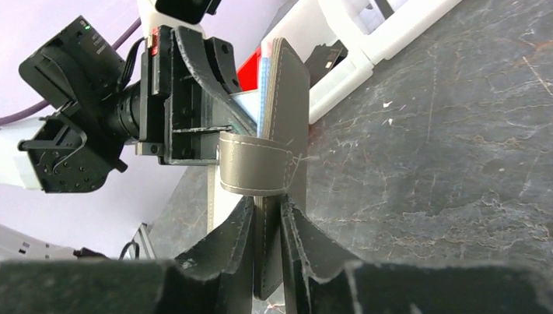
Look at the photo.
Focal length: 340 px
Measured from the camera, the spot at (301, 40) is 512 mm away.
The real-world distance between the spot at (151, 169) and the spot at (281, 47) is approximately 739 mm.
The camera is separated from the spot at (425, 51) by 350 mm.
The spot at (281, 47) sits 146 mm from the camera.
